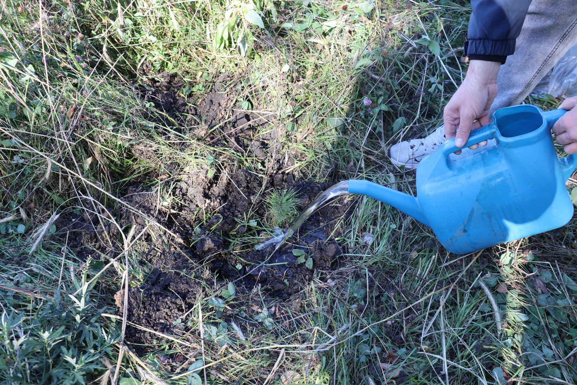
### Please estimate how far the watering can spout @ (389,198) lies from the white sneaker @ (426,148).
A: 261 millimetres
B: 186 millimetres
A: 261 millimetres

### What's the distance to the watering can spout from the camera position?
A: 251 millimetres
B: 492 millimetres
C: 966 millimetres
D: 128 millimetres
C: 966 millimetres

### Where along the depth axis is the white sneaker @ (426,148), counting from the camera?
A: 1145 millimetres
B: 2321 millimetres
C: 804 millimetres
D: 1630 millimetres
A: 1145 millimetres

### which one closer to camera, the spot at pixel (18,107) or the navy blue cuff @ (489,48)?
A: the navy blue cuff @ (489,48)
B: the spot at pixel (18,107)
A: the navy blue cuff @ (489,48)

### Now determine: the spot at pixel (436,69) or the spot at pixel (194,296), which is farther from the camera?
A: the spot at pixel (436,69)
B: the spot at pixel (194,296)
A: the spot at pixel (436,69)

